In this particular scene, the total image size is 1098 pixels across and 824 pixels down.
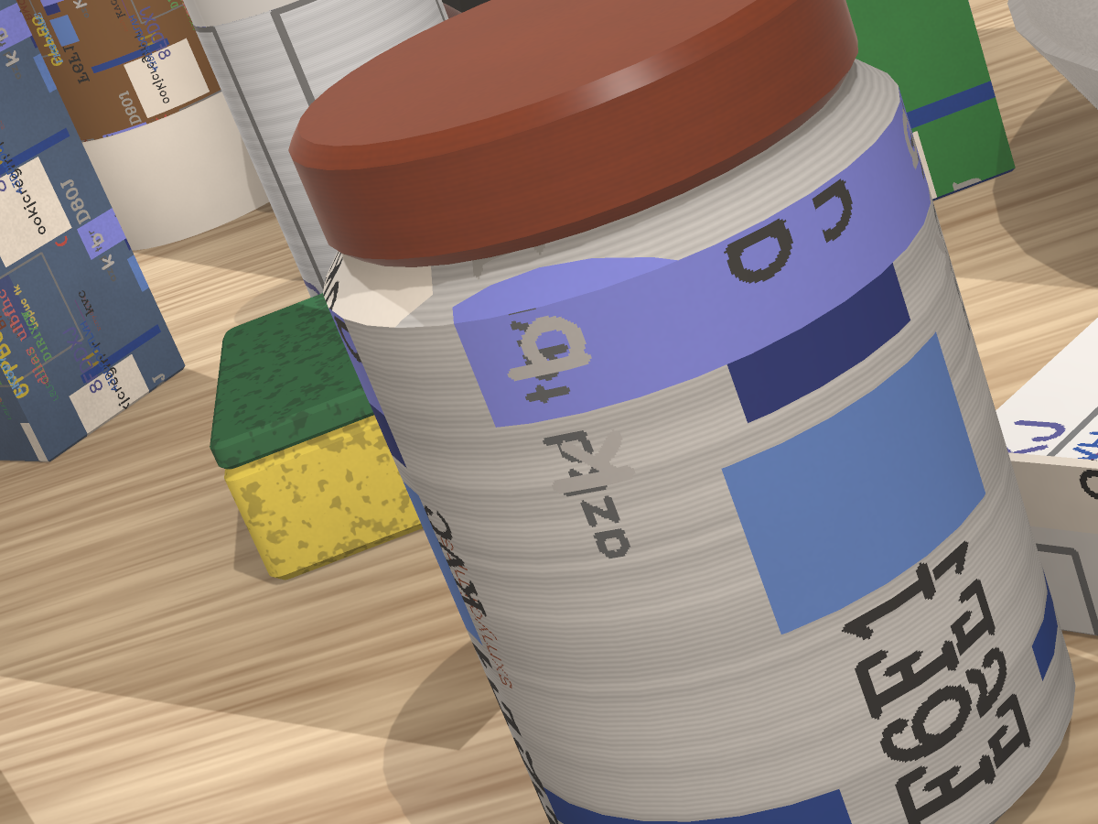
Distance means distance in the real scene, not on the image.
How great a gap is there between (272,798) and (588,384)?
13.4 cm

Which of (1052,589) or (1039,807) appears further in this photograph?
(1052,589)

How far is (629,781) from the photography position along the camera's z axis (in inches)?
9.69

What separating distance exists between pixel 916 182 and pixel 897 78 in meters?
0.22

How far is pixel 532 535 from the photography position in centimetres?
23.3

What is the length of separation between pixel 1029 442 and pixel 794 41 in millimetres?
85

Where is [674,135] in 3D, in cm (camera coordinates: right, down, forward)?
(1.3, -2.9, 21.4)

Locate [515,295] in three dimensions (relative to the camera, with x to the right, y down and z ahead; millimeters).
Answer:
(-4, -13, 219)

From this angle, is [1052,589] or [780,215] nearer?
[780,215]

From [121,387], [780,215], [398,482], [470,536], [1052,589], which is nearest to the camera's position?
[780,215]

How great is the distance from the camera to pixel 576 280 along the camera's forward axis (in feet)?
0.71

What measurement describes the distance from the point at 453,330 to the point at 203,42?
0.831 ft

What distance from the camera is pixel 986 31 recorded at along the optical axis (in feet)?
1.86

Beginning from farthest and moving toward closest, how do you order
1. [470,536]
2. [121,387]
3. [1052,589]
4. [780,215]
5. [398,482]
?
[121,387]
[398,482]
[1052,589]
[470,536]
[780,215]

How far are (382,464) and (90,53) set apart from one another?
31.2cm

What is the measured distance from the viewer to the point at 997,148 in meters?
0.46

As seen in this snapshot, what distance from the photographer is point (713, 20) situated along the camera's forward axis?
0.22 m

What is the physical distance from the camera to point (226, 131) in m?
0.67

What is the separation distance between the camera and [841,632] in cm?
23.4

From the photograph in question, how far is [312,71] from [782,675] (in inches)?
9.67

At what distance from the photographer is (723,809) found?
0.796 feet

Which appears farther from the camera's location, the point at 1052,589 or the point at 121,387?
the point at 121,387

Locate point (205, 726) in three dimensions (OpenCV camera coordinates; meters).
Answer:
(-0.060, 0.055, 0.359)
